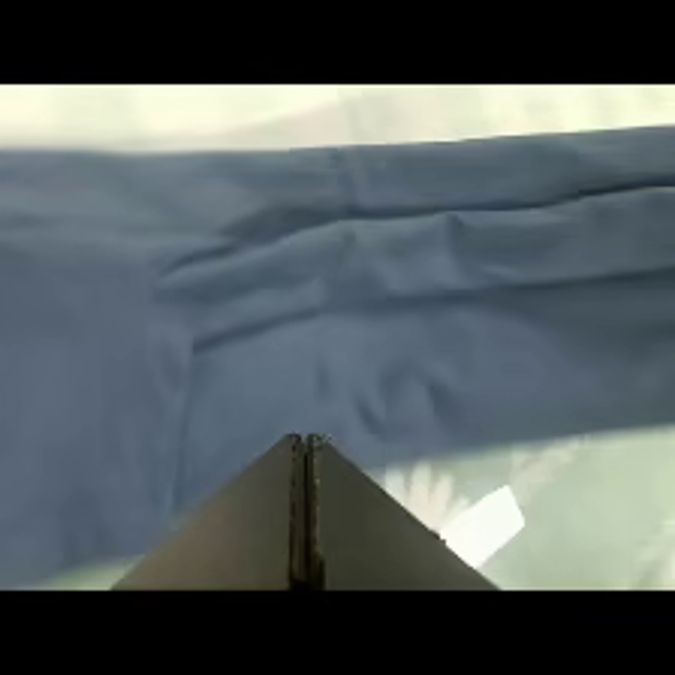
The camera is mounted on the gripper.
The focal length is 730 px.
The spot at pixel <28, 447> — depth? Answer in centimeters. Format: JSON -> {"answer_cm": 28.6}
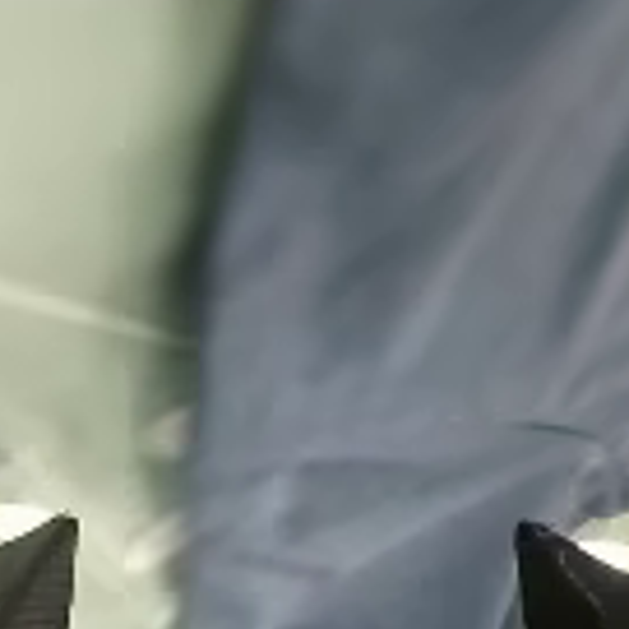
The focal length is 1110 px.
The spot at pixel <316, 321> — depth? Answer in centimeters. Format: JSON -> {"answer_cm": 21.6}
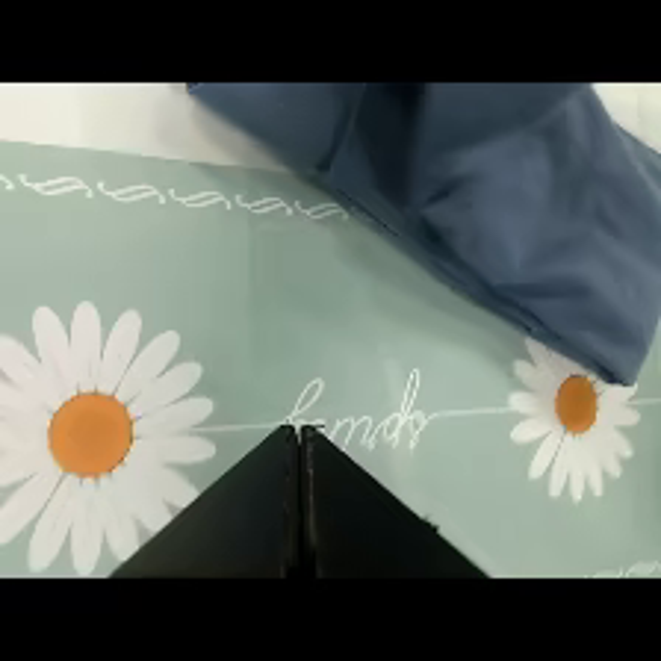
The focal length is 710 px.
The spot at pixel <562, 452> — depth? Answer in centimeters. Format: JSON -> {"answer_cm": 46.3}
